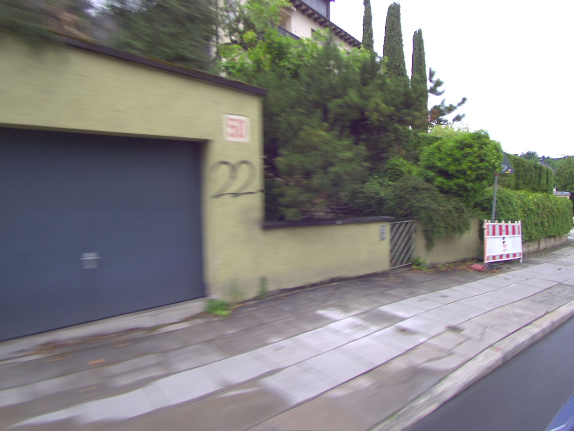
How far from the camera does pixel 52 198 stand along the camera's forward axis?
399 cm

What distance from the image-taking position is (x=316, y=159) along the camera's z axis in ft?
15.6

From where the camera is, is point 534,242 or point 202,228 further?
point 534,242

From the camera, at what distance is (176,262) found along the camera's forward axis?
4.80 meters

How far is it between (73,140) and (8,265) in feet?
4.60

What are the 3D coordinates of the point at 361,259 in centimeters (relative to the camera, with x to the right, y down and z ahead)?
(140, 79, 657)

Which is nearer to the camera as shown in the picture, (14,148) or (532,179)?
(14,148)

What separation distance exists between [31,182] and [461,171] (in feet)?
25.7

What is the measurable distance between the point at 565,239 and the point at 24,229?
63.8 ft

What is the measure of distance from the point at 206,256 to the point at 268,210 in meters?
2.93

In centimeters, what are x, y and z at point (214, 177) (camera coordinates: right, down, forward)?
(-96, -48, 475)

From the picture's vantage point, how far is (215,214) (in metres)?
4.82

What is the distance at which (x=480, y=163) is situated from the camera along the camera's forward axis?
766 cm

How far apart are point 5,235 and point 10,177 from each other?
56 centimetres

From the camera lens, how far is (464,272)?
24.2 feet

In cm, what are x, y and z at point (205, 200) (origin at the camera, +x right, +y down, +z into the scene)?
(-112, -20, 497)

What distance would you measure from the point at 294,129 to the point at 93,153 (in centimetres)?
278

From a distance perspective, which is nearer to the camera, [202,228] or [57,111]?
[57,111]

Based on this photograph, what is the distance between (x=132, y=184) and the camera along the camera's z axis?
4437mm

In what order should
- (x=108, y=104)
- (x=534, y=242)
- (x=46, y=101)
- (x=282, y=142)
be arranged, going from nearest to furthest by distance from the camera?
(x=46, y=101) < (x=108, y=104) < (x=282, y=142) < (x=534, y=242)

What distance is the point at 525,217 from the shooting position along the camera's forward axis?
34.1 ft

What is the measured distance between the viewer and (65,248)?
408cm

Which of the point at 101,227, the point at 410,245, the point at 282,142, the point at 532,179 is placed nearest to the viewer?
the point at 101,227
